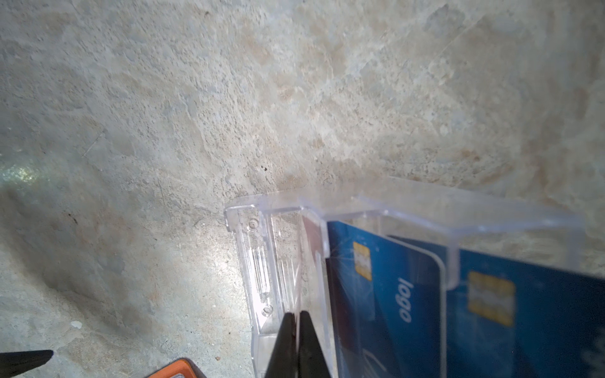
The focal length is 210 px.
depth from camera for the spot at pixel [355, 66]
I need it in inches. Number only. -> 4.9
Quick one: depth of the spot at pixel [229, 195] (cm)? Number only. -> 14.5
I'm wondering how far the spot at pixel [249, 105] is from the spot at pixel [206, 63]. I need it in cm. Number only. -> 3.5
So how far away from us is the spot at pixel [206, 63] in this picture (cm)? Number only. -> 13.0
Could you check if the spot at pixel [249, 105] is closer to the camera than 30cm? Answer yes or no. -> Yes
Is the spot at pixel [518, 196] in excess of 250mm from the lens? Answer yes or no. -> No
